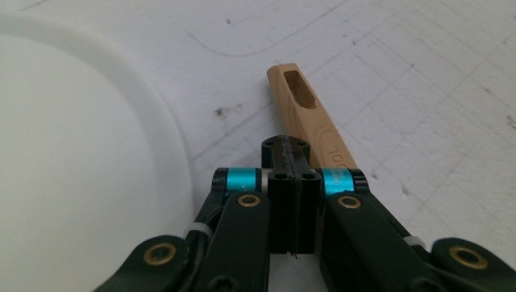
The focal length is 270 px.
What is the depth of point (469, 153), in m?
0.123
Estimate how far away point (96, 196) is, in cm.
9.3
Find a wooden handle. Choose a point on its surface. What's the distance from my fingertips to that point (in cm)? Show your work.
Where the fingertips would meet: pixel (280, 163), depth: about 11.4 cm
Wooden handle: pixel (307, 121), depth: about 9.4 cm
Forward = object depth - fingertip depth = 9.4 - 11.4 = -2.0 cm
Right of the fingertips: about 0.8 cm
Down from the fingertips: about -1.6 cm
Total distance = sqrt(forward^2 + right^2 + down^2) = sqrt((-2.0)^2 + 0.8^2 + (-1.6)^2) = 2.7 cm
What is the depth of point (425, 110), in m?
0.131
